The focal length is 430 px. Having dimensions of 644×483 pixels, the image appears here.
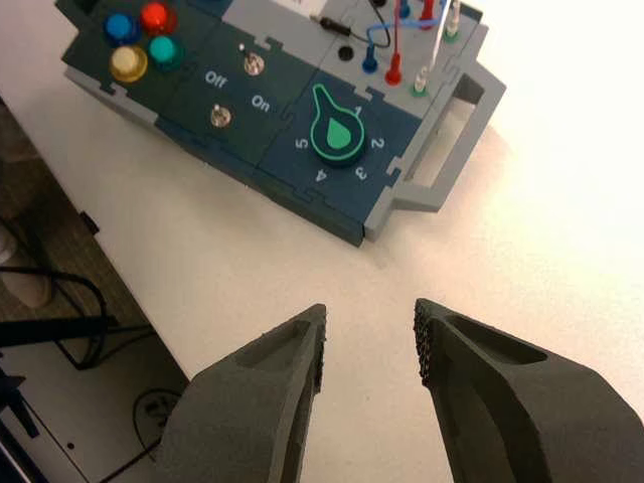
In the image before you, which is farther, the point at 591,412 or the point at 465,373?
the point at 465,373

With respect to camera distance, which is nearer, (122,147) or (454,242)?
(454,242)

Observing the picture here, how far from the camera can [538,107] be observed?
0.423 m

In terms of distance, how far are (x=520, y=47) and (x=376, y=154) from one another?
0.746ft

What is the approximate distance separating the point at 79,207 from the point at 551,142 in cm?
49.5

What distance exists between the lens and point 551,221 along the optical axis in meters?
0.407

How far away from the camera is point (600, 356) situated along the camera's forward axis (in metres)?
0.383

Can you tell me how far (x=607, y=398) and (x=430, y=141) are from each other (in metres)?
0.309

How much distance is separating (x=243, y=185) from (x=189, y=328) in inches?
6.04

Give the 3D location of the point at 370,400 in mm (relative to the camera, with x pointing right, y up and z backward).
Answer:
(47, -151, -402)

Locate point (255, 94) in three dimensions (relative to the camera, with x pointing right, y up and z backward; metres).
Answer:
(-0.056, 0.125, -0.365)

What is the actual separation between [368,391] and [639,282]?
279 millimetres

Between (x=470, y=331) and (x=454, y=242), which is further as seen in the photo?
(x=454, y=242)

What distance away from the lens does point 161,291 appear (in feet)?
1.455

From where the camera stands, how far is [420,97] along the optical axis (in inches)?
13.69

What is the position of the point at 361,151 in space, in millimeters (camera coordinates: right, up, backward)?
(32, 71, -338)

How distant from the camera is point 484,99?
341 millimetres

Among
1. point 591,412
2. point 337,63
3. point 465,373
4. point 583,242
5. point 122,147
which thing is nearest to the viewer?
point 591,412

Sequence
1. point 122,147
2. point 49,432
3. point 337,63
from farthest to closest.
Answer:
1. point 49,432
2. point 122,147
3. point 337,63

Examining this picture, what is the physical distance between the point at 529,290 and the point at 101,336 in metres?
0.641

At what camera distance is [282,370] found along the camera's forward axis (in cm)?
8.8

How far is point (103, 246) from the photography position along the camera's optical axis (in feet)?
1.509

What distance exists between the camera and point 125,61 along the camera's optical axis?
376 millimetres
